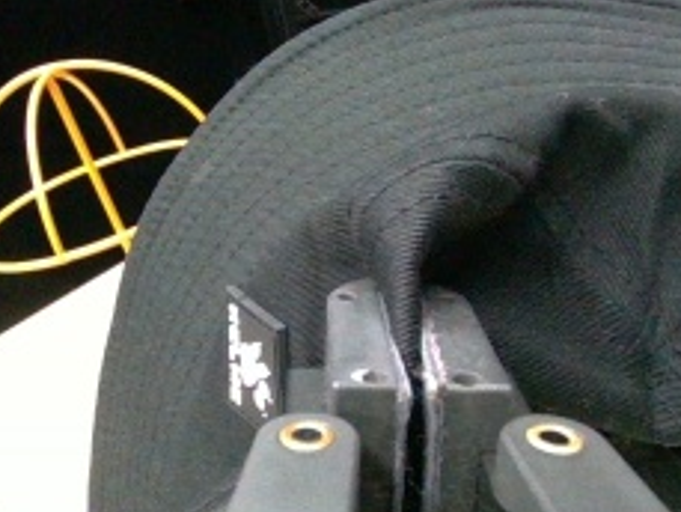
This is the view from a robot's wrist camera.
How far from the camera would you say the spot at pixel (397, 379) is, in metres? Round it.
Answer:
0.08m
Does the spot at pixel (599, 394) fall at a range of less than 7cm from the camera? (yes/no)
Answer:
no
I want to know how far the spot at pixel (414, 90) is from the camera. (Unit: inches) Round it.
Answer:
5in
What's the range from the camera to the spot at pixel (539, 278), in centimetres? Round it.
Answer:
12cm
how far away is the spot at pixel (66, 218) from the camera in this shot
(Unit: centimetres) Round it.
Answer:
133cm
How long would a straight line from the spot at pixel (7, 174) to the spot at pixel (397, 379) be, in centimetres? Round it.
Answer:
132cm
